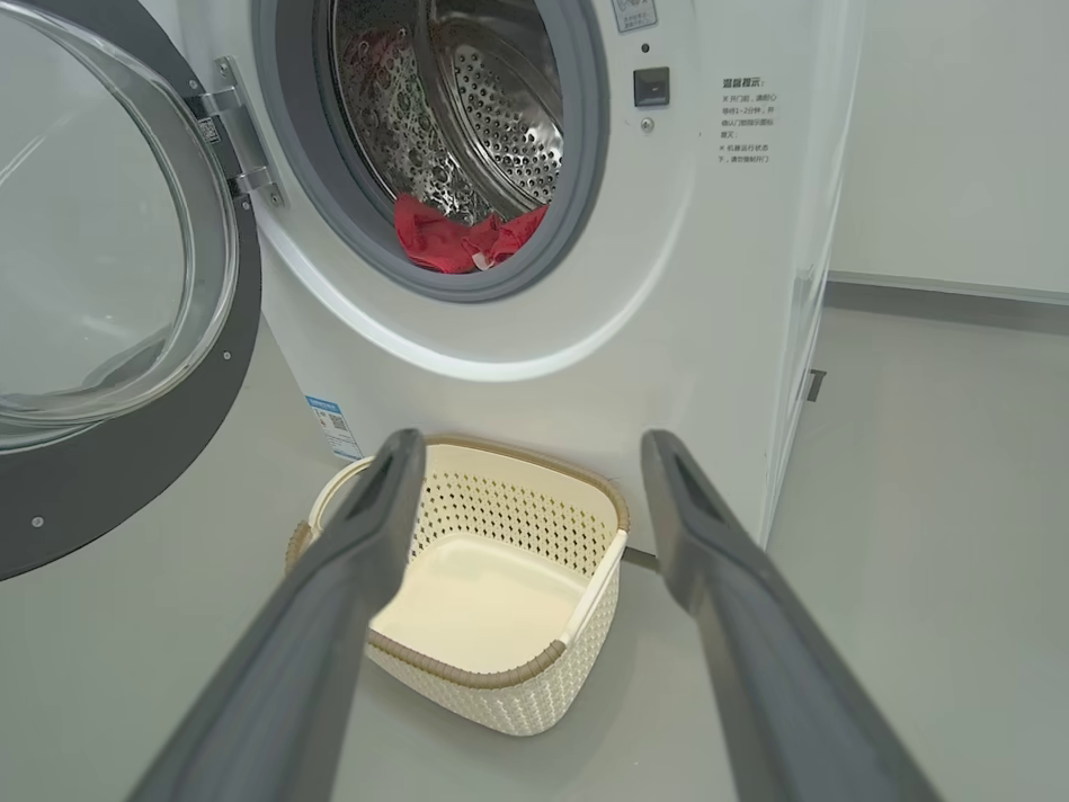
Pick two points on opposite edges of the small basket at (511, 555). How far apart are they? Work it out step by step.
True size ≈ 24.5 cm
Opposite edges: (462, 716), (542, 456)
Size in the image = √((542 − 462)² + (716 − 456)²) = 272 px
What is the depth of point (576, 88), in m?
0.356
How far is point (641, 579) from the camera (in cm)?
58.8
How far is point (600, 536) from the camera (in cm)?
54.0
